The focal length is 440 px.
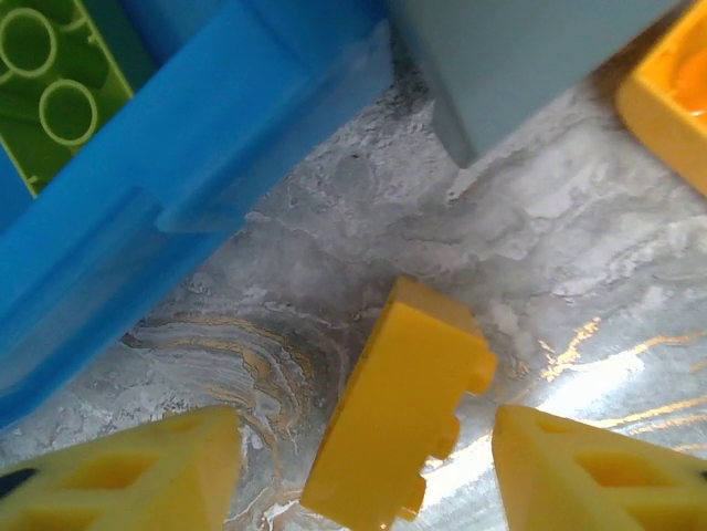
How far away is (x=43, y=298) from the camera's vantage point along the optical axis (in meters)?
0.062

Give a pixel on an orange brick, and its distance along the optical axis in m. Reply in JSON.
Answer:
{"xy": [403, 410], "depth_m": 0.084}

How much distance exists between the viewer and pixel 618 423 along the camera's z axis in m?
0.110

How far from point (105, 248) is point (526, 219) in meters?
0.089

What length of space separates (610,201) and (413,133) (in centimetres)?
5.0

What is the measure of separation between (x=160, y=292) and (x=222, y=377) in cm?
3.9

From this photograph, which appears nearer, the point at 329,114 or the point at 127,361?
the point at 329,114

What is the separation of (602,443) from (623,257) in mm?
52

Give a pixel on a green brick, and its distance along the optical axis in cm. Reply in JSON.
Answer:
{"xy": [55, 90], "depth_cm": 8.9}

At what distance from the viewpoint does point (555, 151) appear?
103 mm

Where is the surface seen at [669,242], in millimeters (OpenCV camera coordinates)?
(75, -6, 103)

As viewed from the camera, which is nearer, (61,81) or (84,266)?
(84,266)

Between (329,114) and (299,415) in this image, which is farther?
(299,415)

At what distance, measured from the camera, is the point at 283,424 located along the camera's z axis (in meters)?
0.121

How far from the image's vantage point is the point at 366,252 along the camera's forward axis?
0.366 feet

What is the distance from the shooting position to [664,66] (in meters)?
0.079

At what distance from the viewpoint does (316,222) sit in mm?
112

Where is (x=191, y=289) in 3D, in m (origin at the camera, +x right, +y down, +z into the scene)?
(-0.046, 0.006, 0.118)

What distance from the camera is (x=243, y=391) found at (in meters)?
0.121
